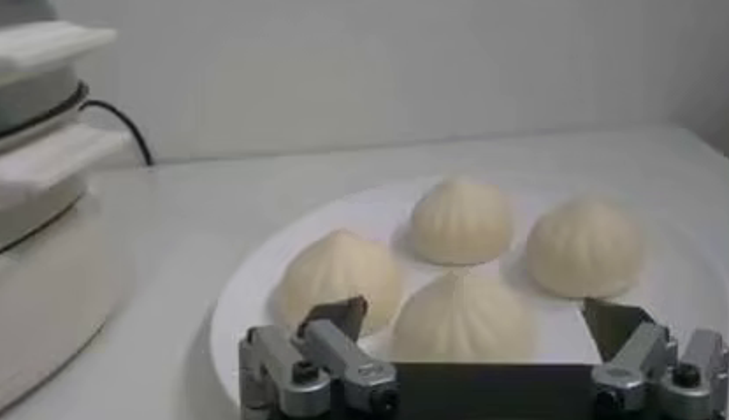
1. depth of the spot at pixel (352, 72)
I need it in m. Round it. Reply in plain English.
0.64 m from the camera.
2. What's the distance to the spot at pixel (450, 396) from the camera position in m? Round it. Reply in plain English.
About 0.15 m.
3. What depth does the camera see the spot at pixel (429, 36) at in m? Round it. Reply in plain English.
That's 0.62 m.
4. camera distance: the spot at pixel (176, 338) less than the spot at pixel (517, 150)?
Yes.
